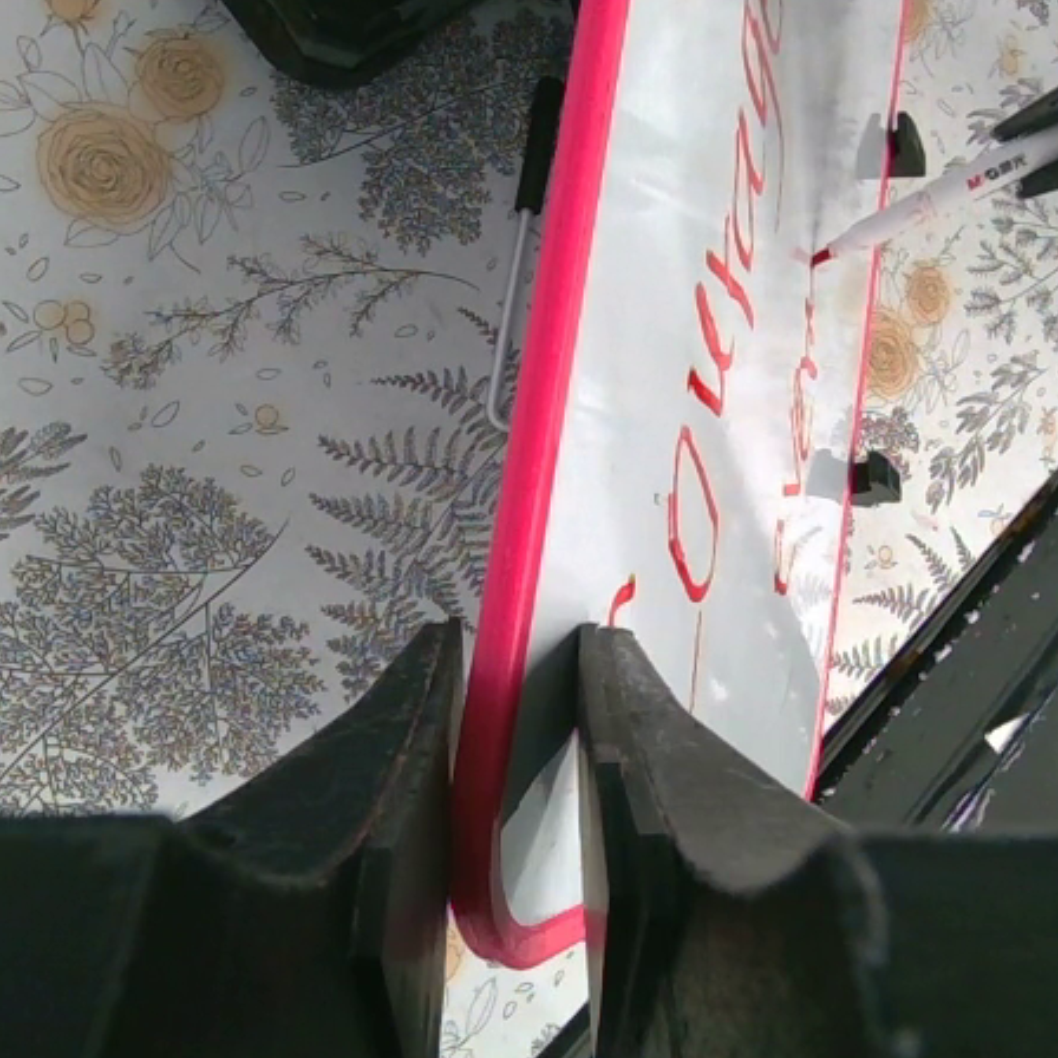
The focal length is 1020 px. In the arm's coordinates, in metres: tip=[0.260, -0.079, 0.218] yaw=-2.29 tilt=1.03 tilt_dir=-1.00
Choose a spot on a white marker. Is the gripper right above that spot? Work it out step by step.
White marker: at (1030, 152)
Spot straight below the gripper: (530, 651)
Offset right in the picture ≈ 0.157 m
Offset up in the picture ≈ 0.126 m
Picture right, in the arm's axes = (cos(yaw), sin(yaw)) = (cos(-2.29), sin(-2.29)) = (-0.659, -0.752)
Picture up, in the arm's axes = (-sin(yaw), cos(yaw)) = (0.752, -0.659)
Move = offset right × picture right + offset up × picture up = 0.157 × (-0.659, -0.752) + 0.126 × (0.752, -0.659) = (-0.009, -0.201) m
New position = tip + move = (0.260, -0.079) + (-0.009, -0.201) = (0.251, -0.280) m
Length of the move = √((-0.009)² + (-0.201)²) = 0.201 m
Lined up (within 0.02 m)? 0.201 ≥ 0.02, so no
